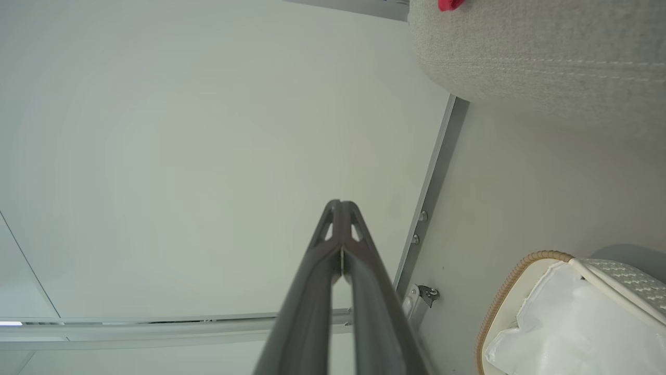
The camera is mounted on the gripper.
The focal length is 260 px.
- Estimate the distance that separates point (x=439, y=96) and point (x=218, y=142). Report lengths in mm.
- approximately 564 millimetres
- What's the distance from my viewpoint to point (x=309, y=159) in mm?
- approximately 680 millimetres
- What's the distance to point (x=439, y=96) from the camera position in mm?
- approximately 644 millimetres
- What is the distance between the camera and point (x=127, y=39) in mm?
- approximately 500 millimetres
